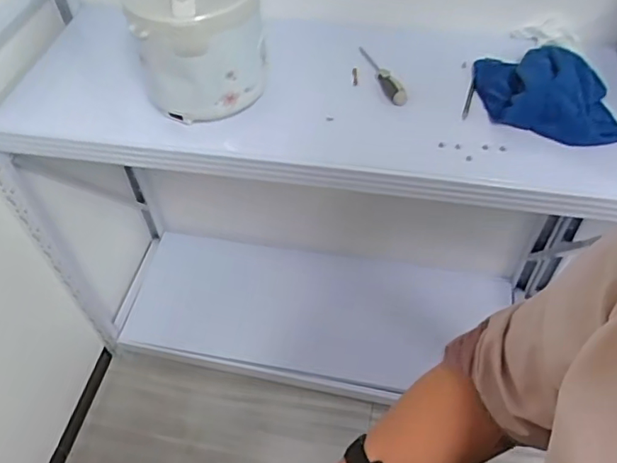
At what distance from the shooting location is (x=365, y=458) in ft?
1.717

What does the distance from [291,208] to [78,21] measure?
30.25 inches

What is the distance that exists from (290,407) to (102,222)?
813 millimetres

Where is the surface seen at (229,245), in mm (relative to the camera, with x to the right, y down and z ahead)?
(-252, 45, 1763)

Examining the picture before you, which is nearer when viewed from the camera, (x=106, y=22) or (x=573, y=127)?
(x=573, y=127)

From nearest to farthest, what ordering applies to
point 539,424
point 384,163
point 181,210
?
point 539,424 → point 384,163 → point 181,210

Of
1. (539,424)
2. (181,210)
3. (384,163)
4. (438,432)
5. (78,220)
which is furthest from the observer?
(181,210)

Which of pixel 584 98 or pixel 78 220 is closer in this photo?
pixel 584 98

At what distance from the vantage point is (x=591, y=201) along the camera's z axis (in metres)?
0.813

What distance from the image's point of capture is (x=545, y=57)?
0.886 meters

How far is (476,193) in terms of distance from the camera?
0.846 metres

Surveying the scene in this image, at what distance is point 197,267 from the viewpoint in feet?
5.577

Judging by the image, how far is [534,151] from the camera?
85.7 cm

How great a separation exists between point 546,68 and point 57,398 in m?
1.490

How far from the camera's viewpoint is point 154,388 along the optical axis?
65.80 inches

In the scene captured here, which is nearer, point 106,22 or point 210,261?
point 106,22

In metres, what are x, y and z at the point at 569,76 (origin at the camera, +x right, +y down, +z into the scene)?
(0.421, -0.249, 0.887)

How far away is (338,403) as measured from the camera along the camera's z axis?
157.7 cm

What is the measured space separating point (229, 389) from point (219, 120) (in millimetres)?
981

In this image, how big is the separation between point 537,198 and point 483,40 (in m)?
0.345

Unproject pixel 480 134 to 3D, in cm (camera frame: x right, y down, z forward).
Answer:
(27.5, -15.5, 87.7)

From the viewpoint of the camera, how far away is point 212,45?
825mm

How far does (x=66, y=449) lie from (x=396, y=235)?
118.3 cm
